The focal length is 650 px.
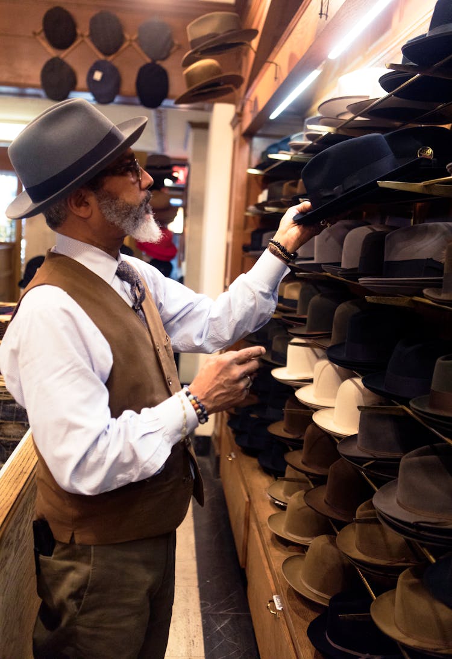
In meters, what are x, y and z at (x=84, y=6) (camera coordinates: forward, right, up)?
(4.65, -1.02, 2.33)

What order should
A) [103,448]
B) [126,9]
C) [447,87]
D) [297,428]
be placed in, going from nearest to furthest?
[103,448] → [447,87] → [297,428] → [126,9]

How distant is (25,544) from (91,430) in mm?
937

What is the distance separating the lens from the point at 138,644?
5.97ft

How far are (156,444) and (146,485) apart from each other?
0.26 metres

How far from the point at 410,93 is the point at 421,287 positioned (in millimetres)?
553

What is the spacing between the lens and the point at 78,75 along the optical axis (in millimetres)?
4766

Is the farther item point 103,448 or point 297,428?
point 297,428

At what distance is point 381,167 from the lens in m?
1.86

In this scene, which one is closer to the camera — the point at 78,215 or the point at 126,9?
the point at 78,215

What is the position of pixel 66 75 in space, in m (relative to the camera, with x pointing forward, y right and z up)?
(4.69, -1.16, 1.84)

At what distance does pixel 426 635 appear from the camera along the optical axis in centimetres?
154

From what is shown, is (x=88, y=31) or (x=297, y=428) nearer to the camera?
(x=297, y=428)

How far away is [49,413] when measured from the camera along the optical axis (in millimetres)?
1473

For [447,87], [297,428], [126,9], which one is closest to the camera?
[447,87]

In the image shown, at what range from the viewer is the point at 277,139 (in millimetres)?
4637

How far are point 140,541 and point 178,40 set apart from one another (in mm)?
4022

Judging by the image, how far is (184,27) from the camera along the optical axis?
187 inches

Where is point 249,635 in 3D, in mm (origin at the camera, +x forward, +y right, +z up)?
(3096, 111, -1467)

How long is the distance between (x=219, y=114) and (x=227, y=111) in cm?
7

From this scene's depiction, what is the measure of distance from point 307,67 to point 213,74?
153 centimetres

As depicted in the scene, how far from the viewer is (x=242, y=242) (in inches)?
184

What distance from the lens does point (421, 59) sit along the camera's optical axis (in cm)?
156
